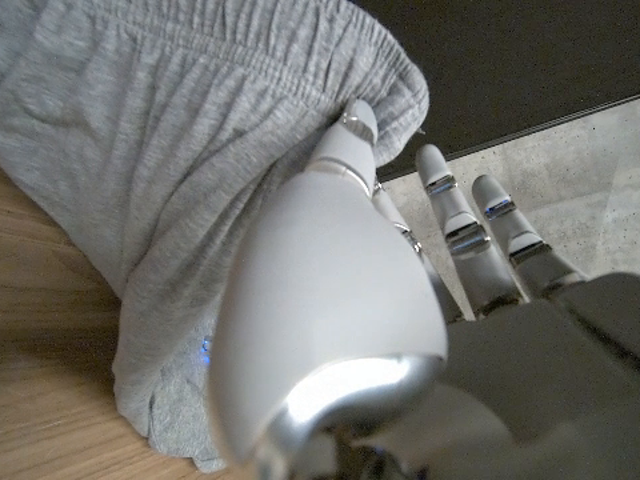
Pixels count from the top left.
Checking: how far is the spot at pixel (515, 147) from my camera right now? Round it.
Approximately 86 cm
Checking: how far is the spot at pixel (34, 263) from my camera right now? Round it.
Approximately 24 cm
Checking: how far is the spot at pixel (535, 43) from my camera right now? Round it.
Approximately 50 cm
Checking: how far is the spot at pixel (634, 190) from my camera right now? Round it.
Approximately 70 cm
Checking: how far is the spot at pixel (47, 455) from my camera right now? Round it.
Approximately 22 cm
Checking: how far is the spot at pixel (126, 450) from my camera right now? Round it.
Approximately 26 cm
